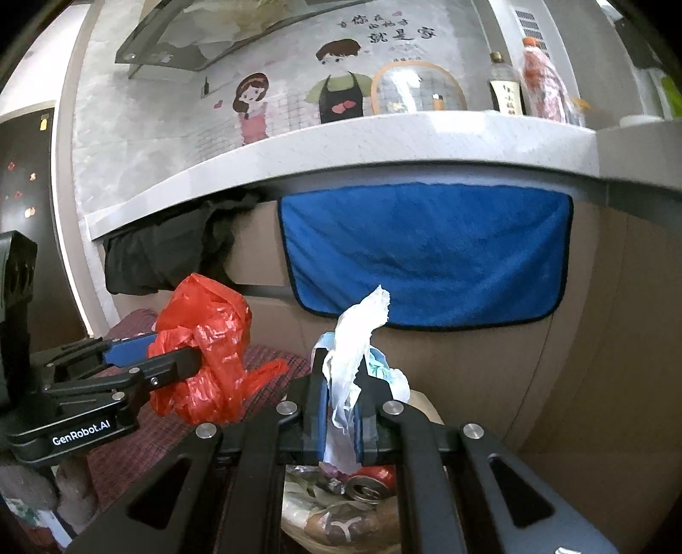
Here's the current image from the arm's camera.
### which one closer to camera, pixel [388, 165] or pixel [434, 360]?
Looks like pixel [388, 165].

### Which is at a greater distance from the camera, pixel [373, 484] or pixel [226, 272]?
It's pixel [226, 272].

### What's the range from the camera to pixel [195, 412] (cm)?
13.4 cm, roughly.

